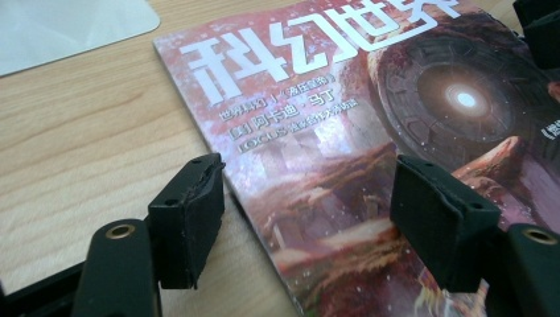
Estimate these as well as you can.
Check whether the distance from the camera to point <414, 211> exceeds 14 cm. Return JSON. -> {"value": false}
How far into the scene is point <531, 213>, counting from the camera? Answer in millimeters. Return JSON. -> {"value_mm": 98}
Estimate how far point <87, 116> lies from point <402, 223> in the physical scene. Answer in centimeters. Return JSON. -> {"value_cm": 12.7}
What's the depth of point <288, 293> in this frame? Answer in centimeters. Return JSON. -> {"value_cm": 9.1}
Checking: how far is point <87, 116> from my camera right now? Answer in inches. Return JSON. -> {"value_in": 4.7}
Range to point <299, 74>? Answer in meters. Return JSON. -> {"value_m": 0.138}
